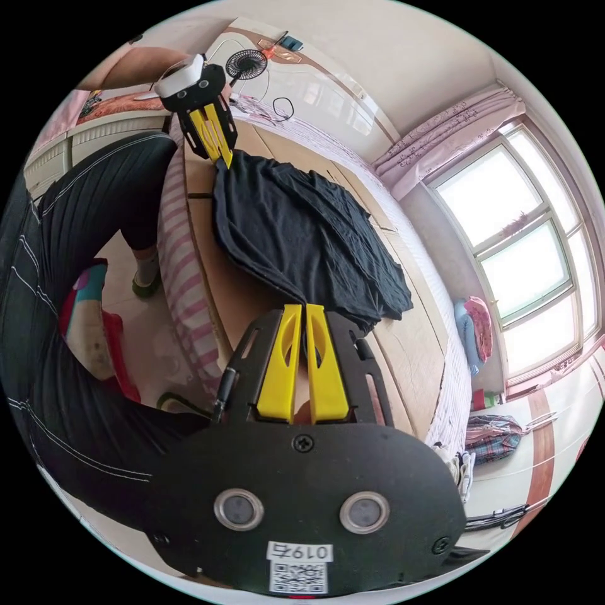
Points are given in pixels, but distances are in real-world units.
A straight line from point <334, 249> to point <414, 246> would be 160.3 centimetres long.
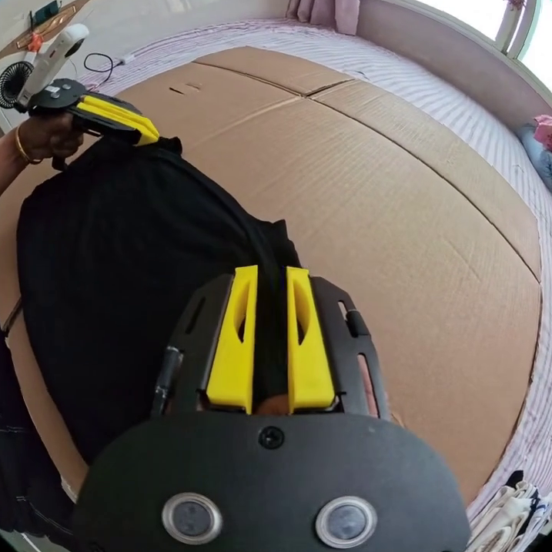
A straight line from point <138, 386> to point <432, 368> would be 38.8 centimetres long.
